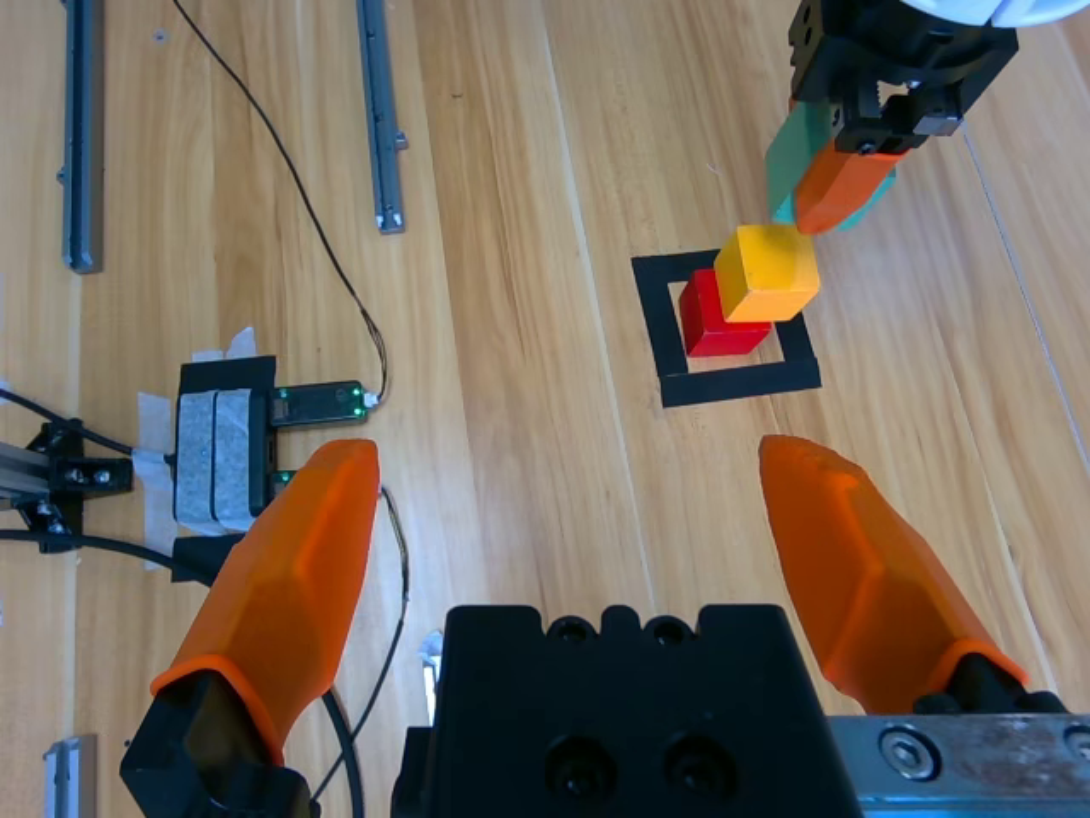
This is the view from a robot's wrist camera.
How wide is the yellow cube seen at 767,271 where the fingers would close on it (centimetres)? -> 5.1
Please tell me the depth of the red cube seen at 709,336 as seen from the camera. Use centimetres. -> 38.7
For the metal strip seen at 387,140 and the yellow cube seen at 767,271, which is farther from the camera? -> metal strip
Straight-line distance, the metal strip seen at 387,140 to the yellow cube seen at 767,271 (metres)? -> 0.256
